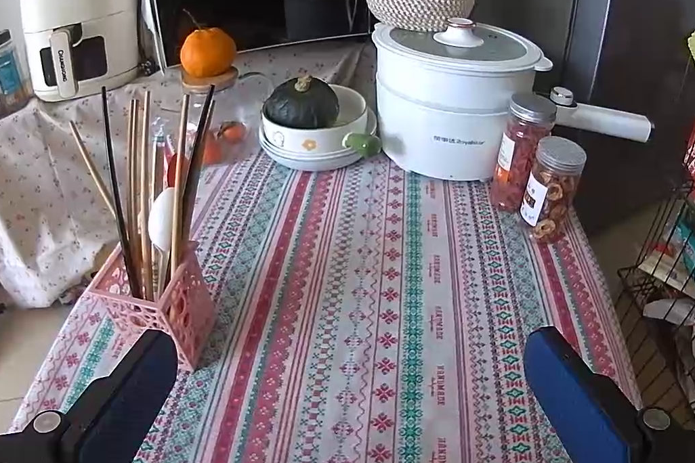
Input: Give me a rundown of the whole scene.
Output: A table covered with a striped, patterned cloth has a pink holder of chopsticks on the left and a white electric pot with two lidded jars at the back right. A dark green squash sits in a white bowl near the middle back, with an orange squash-like item on a jar behind it. A white appliance stands at the back left, a wire rack is on the right, and two dark blue gripper fingers show at the bottom.
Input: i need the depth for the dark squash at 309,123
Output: roughly 54.3 centimetres
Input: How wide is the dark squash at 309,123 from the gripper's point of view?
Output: roughly 9.9 centimetres
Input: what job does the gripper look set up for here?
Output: Handling kitchen items on a table
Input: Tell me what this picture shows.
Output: A robot gripper faces a table with a patterned cloth, holding a white electric pot, jars, a bowl with a dark green squash, and a pink holder of chopsticks.
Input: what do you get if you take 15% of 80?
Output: 15% of 80 is 12.
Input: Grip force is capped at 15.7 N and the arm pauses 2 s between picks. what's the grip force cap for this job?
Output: 15.7 N
